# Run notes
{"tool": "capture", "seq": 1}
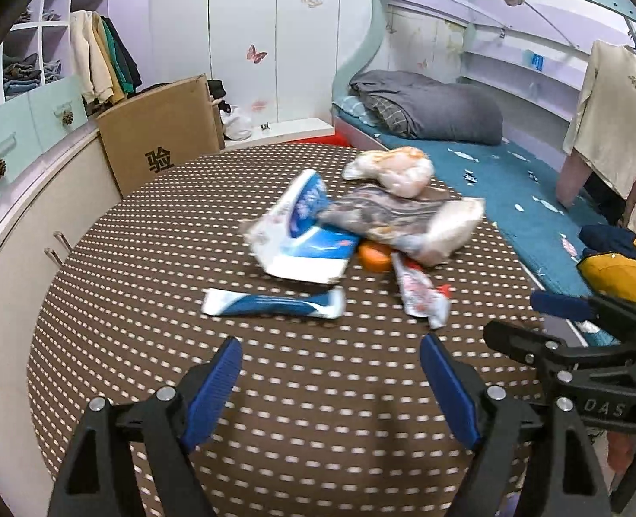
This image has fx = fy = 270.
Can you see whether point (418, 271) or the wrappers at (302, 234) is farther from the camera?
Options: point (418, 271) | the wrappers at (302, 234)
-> the wrappers at (302, 234)
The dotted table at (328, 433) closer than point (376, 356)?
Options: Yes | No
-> Yes
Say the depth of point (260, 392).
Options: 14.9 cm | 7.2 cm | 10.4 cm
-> 14.9 cm
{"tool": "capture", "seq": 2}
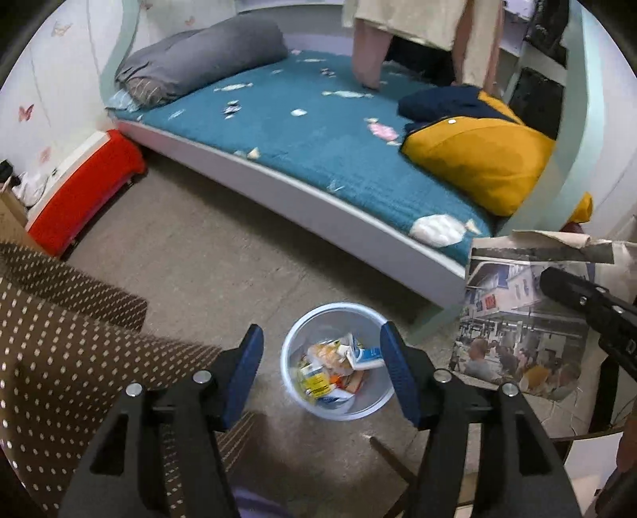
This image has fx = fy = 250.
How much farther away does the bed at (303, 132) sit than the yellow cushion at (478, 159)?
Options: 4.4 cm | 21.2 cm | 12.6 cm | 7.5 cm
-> 21.2 cm
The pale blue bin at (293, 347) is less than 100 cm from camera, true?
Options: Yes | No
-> Yes
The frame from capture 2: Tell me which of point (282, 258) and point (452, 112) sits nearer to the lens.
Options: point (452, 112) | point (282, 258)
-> point (452, 112)
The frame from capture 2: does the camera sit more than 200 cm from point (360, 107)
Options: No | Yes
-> No
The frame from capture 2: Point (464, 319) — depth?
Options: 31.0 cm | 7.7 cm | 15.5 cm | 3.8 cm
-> 15.5 cm
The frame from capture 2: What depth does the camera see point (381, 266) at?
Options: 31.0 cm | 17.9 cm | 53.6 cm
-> 53.6 cm
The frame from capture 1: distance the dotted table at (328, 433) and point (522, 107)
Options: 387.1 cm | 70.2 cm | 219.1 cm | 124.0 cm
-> 219.1 cm
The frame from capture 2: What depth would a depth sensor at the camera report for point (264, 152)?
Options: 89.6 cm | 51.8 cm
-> 51.8 cm
